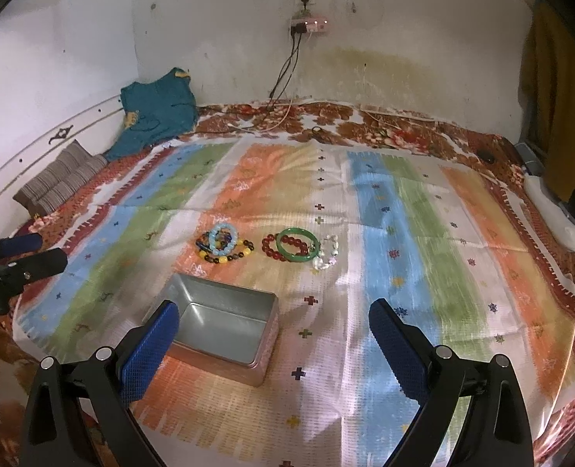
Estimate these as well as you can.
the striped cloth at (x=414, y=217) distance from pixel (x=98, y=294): 0.636 m
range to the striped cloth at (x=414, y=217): 0.468 m
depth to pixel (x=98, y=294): 0.304 m
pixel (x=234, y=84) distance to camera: 0.981 m
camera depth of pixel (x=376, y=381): 0.230 m
